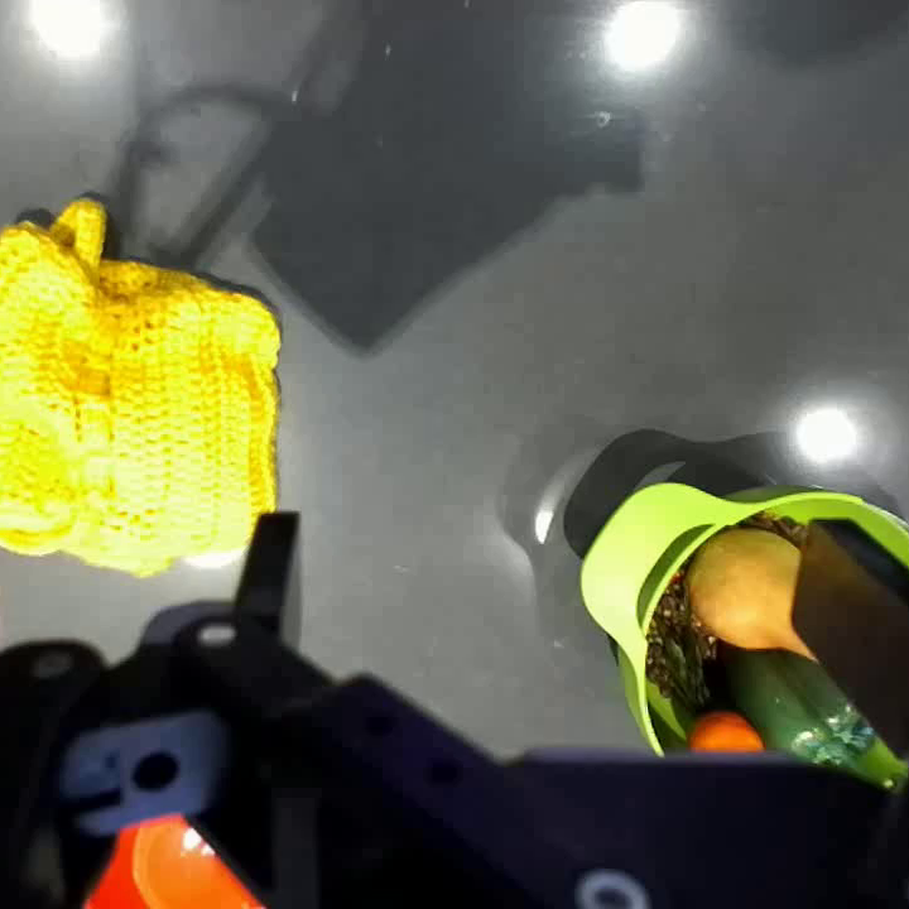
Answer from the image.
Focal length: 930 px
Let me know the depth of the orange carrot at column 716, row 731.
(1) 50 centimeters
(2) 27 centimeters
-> (1)
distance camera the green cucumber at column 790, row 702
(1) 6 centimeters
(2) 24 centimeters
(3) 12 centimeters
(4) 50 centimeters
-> (4)
